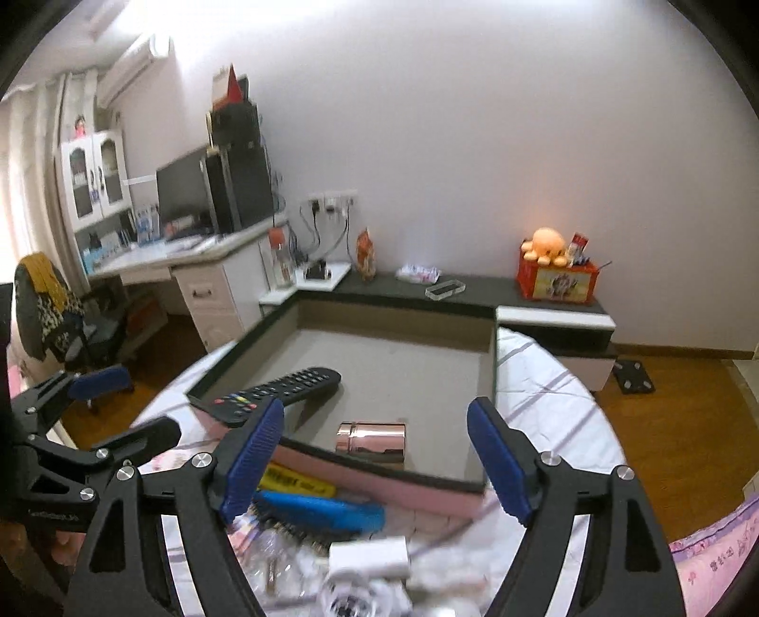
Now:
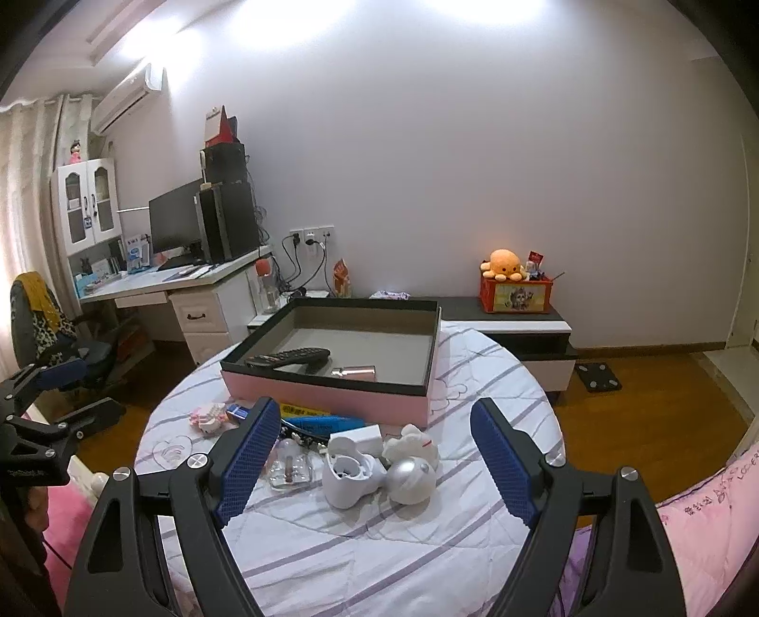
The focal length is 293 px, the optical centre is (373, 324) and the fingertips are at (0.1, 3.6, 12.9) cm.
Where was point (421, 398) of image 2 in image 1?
[472, 495]
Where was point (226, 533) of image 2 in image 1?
out of view
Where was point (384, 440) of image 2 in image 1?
[412, 555]
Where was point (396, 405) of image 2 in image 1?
[434, 500]
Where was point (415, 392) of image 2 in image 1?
[464, 489]
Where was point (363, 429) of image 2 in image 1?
[379, 544]
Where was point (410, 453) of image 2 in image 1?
[451, 594]
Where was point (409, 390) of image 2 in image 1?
[454, 486]
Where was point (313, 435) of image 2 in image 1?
[307, 528]
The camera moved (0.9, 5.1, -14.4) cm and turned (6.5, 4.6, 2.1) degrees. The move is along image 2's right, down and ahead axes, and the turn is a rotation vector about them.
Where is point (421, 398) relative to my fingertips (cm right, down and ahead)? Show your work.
Match in image 1: (472, 495)
Lens distortion: too large to triangulate
Depth ~ 29.3 cm
Right of the camera ~ 4.9 cm
Down from the camera ~ 7.6 cm
Offset = (right, down, depth) - fingertips = (4.9, 7.6, 29.3) - (0.1, 3.6, 12.9) = (4.8, 4.0, 16.4) cm
Between the fingers? no
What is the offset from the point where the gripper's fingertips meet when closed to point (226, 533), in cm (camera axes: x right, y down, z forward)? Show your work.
Match in image 1: out of view, so can't triangulate
Depth ~ 18.8 cm
Right of the camera ~ -13.3 cm
Down from the camera ~ 18.8 cm
Offset = (right, down, depth) - fingertips = (-13.3, 18.8, 18.8) - (0.1, 3.6, 12.9) = (-13.4, 15.2, 5.9) cm
Between the fingers? no
